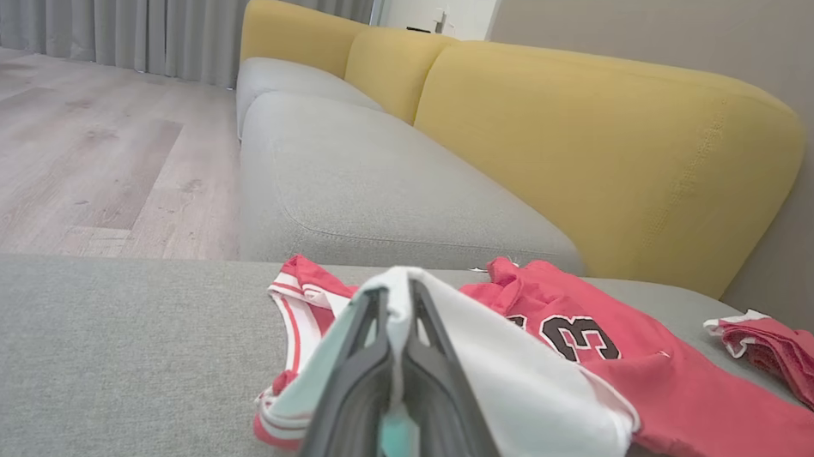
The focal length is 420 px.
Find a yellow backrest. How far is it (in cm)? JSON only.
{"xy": [647, 152], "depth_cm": 71.4}
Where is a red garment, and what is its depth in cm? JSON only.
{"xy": [720, 423], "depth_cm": 28.6}
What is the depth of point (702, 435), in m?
0.27
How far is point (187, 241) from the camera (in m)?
1.09
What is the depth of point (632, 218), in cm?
73.5
